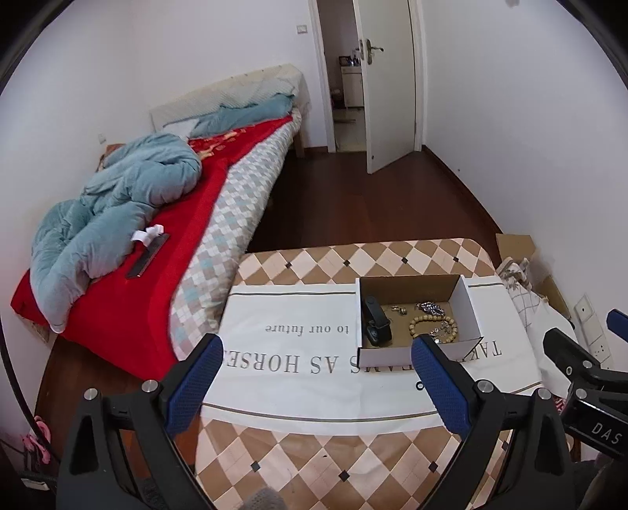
[INFO] which farther the spot at pixel (227, 345) vs the spot at pixel (314, 62): the spot at pixel (314, 62)
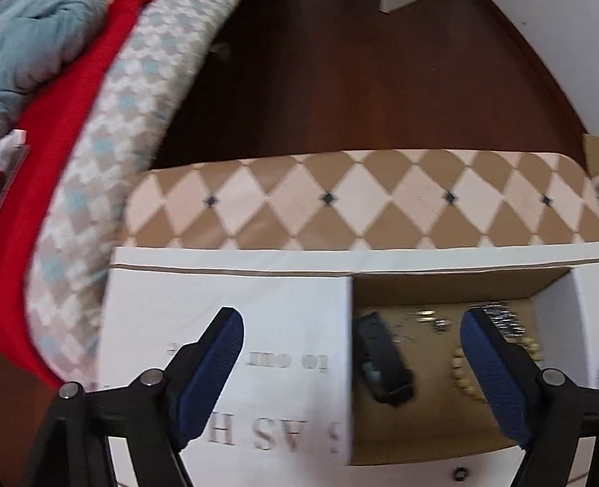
[INFO] which farther the spot at pixel (596, 241) vs the spot at pixel (250, 98): the spot at pixel (250, 98)
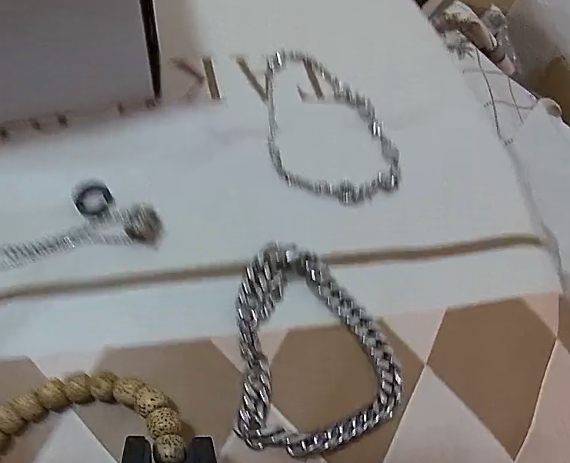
[INFO] which farther the spot at pixel (264, 380) vs the spot at pixel (298, 190): the spot at pixel (298, 190)
